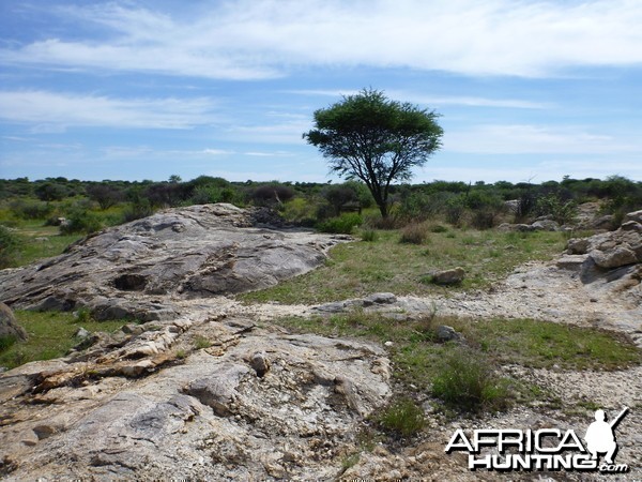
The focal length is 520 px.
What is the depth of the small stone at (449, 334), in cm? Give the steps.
Edge pixels: (435, 333), (460, 334)
Real size ≈ 35.8 cm
Size in the image = √((460 − 435)² + (334 − 333)²) = 25 px
Depth = focal length × real size ÷ size in the image = 520 × 35.8 ÷ 25 = 744.6 cm
